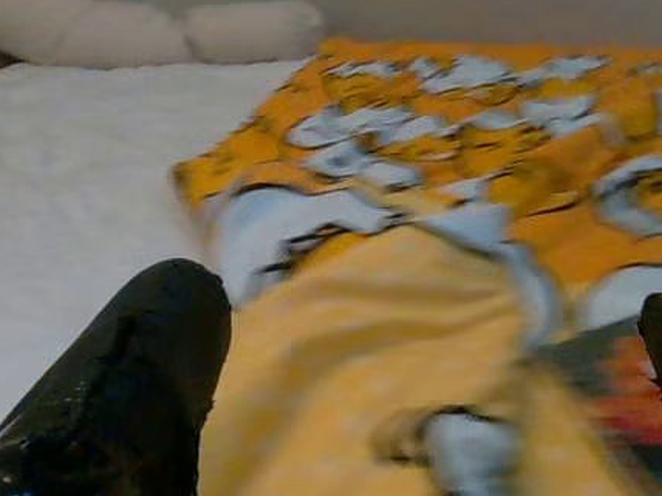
Input: Need to know the nearer one: pixel <130, 370> or pixel <47, 176>.
[a] pixel <47, 176>
[b] pixel <130, 370>
Output: b
Input: Depth comparison between pixel <127, 87> and pixel <630, 377>: which is farther?
[a] pixel <630, 377>
[b] pixel <127, 87>
Output: b
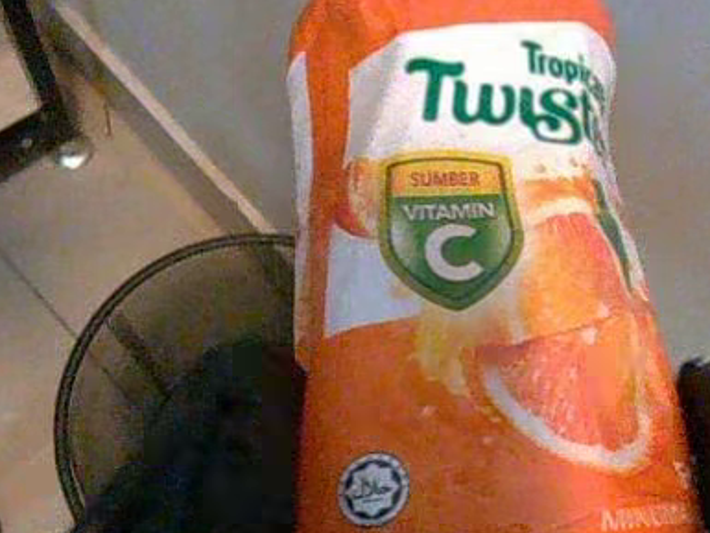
Input: Need to know the nearer one: pixel <463, 347> or pixel <74, 118>.
[a] pixel <463, 347>
[b] pixel <74, 118>
Output: a
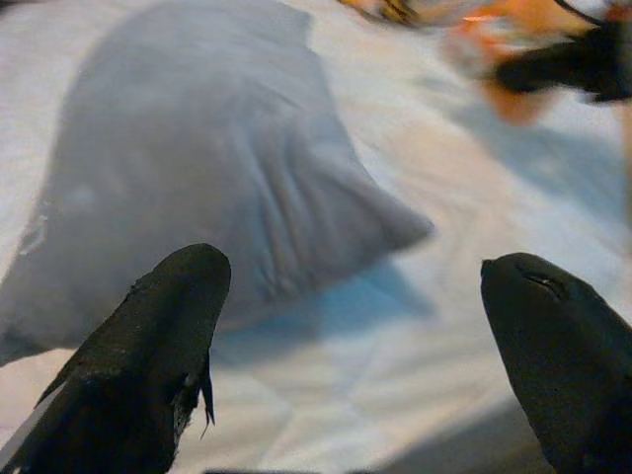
Input: Need to know the nearer one: pixel <225, 147> or pixel <312, 421>.
[a] pixel <312, 421>
[b] pixel <225, 147>
Output: b
